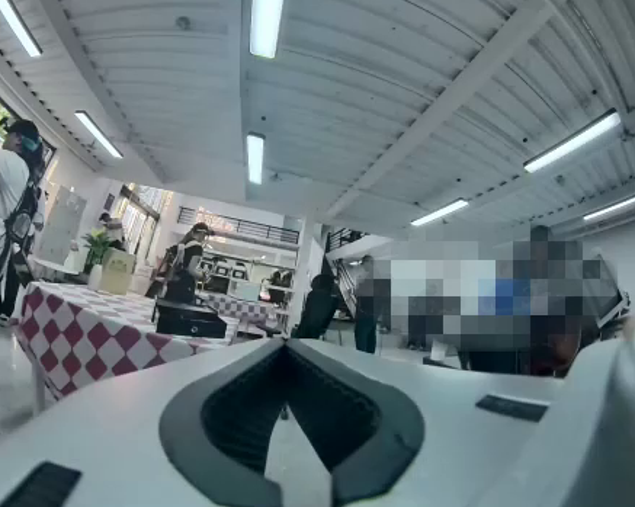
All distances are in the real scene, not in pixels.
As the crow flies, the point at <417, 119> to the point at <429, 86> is 44.8 cm.
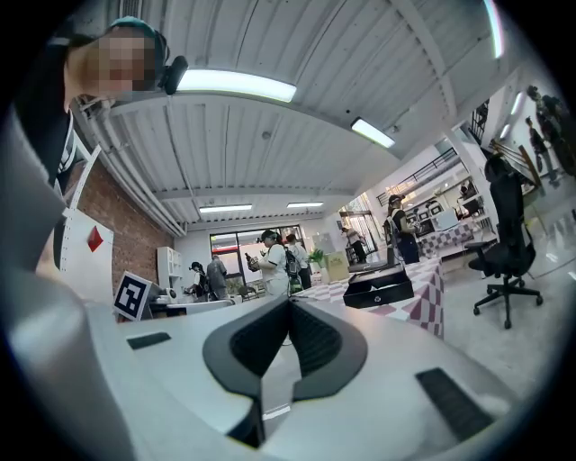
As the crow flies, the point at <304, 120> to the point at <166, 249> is 378.8 cm.
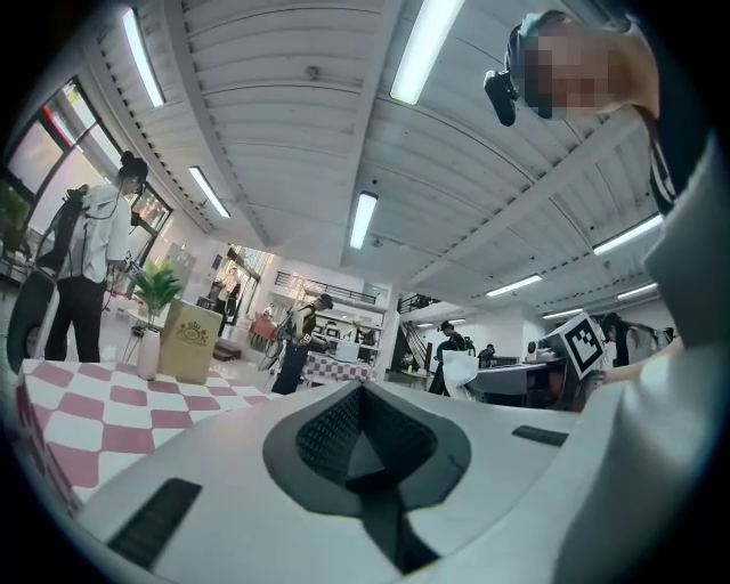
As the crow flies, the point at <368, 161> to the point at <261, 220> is 261.5 cm.
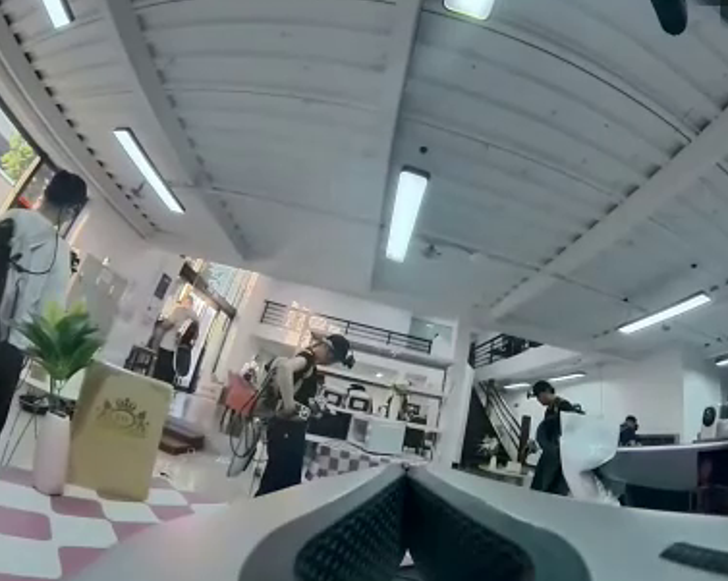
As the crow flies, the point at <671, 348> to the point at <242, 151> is 662.1 cm.
